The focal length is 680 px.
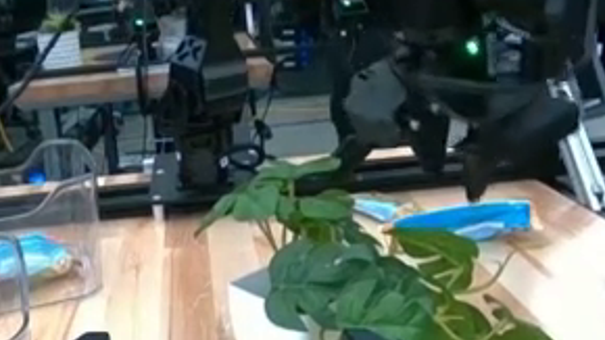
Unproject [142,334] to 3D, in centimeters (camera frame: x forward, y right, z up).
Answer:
(48.9, -11.9, -12.4)

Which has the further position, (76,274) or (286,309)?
(76,274)

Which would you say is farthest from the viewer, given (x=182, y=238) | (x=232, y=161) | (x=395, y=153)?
(x=395, y=153)

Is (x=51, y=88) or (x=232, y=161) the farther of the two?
(x=51, y=88)

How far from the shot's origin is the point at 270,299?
0.348 m

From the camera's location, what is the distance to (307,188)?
41.7 centimetres

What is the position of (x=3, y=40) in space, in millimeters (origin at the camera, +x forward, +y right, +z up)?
(3914, -1796, 792)

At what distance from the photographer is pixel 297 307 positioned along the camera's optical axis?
1.118 ft

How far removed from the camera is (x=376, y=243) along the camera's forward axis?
14.84 inches

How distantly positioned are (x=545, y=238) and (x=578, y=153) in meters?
0.134

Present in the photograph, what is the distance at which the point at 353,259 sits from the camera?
35.6 cm

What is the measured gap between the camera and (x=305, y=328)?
0.336 meters

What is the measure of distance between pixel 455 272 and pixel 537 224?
32.2 cm

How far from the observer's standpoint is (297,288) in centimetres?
34.6

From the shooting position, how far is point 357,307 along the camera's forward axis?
33.5 cm

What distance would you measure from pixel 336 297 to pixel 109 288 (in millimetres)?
289

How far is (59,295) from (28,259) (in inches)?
1.73

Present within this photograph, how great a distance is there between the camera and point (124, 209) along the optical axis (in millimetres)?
749

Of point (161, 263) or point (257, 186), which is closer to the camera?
point (257, 186)

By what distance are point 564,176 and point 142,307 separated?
0.508 m

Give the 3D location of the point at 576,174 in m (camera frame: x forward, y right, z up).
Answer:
(0.742, 0.268, -0.008)

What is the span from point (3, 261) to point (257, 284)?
0.793 feet

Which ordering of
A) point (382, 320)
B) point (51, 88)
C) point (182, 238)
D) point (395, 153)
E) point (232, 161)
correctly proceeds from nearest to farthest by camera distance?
point (382, 320) → point (182, 238) → point (232, 161) → point (395, 153) → point (51, 88)
